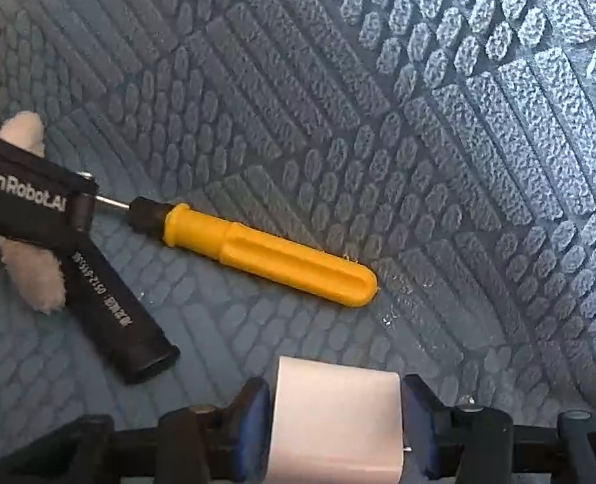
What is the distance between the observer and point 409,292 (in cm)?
20.7

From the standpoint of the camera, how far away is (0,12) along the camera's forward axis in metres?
0.192

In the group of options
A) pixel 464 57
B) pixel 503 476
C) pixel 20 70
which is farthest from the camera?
pixel 20 70

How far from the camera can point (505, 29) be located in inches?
5.24

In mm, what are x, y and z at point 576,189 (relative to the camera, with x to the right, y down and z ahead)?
(95, -20, 148)

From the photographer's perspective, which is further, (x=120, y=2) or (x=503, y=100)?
(x=120, y=2)

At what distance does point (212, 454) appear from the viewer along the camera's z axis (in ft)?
0.288

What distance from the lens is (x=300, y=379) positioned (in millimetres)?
123

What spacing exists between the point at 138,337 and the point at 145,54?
0.381ft

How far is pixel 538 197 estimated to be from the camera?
15.8 cm

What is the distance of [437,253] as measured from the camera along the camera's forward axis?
0.639 feet

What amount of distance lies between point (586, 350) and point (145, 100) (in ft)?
0.712

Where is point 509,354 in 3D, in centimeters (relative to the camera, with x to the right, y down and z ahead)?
(8.9, 4.7, 18.9)

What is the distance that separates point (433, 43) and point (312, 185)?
0.255ft

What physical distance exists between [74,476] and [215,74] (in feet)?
0.521

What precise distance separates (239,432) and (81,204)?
81 mm

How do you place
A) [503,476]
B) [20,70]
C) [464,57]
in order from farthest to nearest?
1. [20,70]
2. [464,57]
3. [503,476]

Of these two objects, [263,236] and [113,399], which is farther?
[263,236]

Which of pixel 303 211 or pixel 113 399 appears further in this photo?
pixel 303 211

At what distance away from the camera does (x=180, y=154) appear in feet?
0.707

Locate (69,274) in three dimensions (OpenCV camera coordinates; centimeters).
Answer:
(-9.7, 1.2, 19.0)

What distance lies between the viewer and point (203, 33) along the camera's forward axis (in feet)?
0.583
